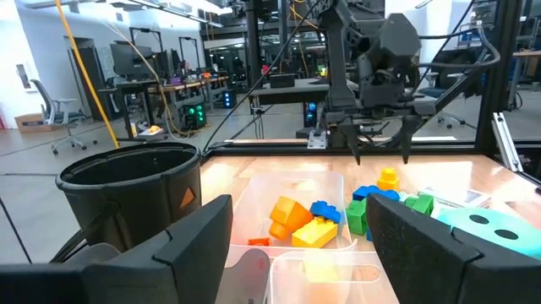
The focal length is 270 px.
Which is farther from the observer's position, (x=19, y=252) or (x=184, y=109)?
(x=184, y=109)

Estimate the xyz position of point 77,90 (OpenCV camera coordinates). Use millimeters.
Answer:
(-3472, -1141, 4813)

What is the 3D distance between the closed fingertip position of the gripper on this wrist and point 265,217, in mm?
381

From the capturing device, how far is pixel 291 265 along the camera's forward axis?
0.254 m

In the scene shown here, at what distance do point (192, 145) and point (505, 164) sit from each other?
0.672 meters

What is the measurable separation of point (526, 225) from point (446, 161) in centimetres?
43.6

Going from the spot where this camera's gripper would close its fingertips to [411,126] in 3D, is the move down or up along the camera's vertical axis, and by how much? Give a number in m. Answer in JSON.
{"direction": "up", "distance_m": 0.067}

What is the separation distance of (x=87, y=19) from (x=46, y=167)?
2.621 m

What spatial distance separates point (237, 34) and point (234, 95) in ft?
3.622

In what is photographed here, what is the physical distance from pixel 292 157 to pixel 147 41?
481.7 centimetres

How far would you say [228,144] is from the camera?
2.845 ft

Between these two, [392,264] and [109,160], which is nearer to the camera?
[392,264]

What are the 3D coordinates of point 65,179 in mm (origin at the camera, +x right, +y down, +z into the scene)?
(-266, 31, 347)

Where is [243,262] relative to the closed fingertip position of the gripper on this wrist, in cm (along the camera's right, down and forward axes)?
(-3.9, 8.4, 15.2)

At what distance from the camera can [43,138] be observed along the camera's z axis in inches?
186.50

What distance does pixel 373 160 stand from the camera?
696 millimetres

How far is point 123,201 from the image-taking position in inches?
11.93

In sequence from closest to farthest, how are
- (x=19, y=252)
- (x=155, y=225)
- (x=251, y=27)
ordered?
1. (x=155, y=225)
2. (x=251, y=27)
3. (x=19, y=252)

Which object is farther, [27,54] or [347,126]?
[27,54]

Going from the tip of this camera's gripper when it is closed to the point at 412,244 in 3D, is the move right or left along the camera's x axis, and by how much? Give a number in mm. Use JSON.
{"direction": "right", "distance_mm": 29}

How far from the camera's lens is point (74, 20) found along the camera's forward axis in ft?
14.287

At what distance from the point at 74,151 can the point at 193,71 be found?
90.17 inches

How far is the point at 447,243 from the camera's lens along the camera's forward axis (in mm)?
65

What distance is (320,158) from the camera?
2.440 feet

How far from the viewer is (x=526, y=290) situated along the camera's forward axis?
4.6 cm

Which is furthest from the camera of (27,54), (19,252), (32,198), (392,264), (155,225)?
(27,54)

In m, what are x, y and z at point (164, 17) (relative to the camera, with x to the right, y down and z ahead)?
(-1.927, -2.449, 4.828)
